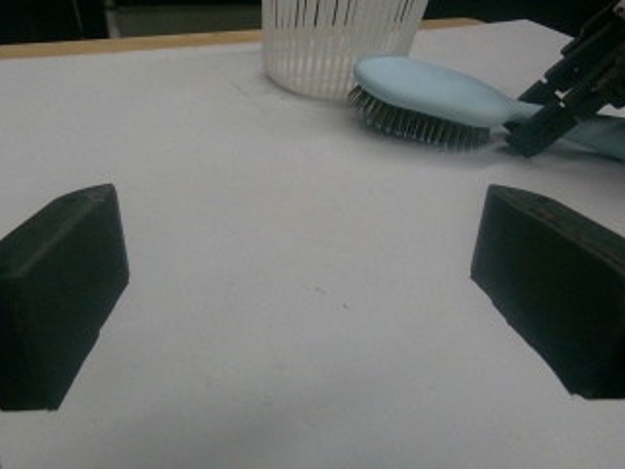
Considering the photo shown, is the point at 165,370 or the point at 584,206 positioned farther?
the point at 584,206

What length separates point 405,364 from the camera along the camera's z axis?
17.5cm

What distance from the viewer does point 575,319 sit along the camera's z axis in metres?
0.08

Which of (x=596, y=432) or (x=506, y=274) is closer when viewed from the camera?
(x=506, y=274)

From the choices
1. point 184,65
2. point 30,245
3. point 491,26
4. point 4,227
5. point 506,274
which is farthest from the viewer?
point 491,26

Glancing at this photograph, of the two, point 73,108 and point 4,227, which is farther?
point 73,108

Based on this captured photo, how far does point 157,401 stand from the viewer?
0.14 meters

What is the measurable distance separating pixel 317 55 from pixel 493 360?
0.25 m

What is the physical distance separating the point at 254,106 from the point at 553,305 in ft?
0.96

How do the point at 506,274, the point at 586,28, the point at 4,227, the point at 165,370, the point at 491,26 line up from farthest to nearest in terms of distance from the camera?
the point at 491,26
the point at 586,28
the point at 4,227
the point at 165,370
the point at 506,274

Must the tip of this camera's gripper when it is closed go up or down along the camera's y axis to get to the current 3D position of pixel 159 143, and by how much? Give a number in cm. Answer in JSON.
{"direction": "up", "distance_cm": 5.5}

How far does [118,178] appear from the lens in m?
0.24

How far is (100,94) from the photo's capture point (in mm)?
311

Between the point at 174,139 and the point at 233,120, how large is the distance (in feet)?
0.17

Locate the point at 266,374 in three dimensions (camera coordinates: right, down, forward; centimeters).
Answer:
(-1.8, 5.3, 16.1)

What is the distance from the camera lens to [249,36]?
0.50m

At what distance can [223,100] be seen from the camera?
334 mm

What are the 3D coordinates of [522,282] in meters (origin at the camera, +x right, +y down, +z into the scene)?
(0.042, 0.010, 0.088)

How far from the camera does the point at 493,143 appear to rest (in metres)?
0.34

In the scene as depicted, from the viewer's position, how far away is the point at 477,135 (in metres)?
0.33

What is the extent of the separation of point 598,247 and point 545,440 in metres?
0.12

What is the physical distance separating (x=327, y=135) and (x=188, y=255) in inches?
6.15

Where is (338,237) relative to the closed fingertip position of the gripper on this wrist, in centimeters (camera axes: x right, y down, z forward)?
(1.7, 0.6, 12.1)

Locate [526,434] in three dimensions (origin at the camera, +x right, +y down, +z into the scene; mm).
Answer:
(78, 74, 161)

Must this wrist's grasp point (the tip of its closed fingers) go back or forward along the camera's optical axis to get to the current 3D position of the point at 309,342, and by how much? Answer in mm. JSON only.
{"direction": "forward", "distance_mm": 67}

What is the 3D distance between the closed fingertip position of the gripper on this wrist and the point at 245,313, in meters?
0.09
